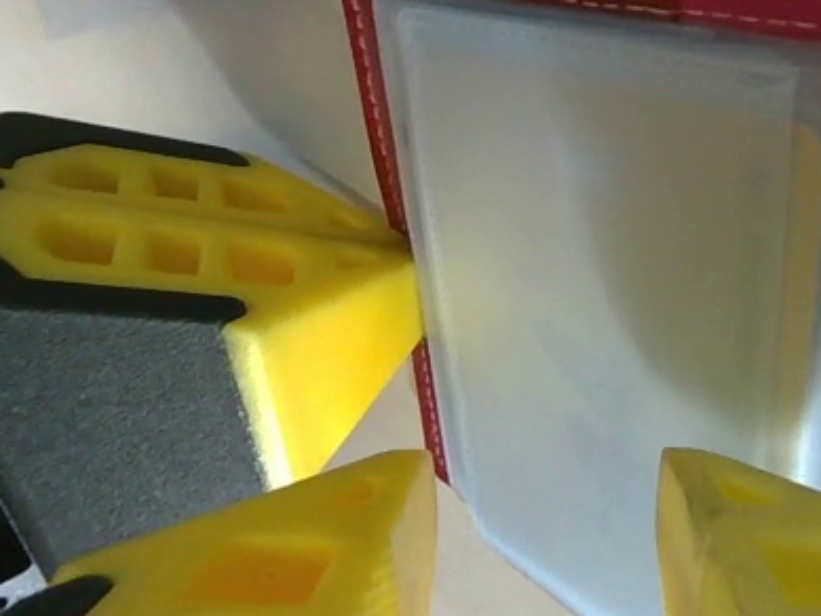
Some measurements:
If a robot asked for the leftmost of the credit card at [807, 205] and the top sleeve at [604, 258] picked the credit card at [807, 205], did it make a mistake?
yes

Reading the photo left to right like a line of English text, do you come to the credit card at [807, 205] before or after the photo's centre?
after

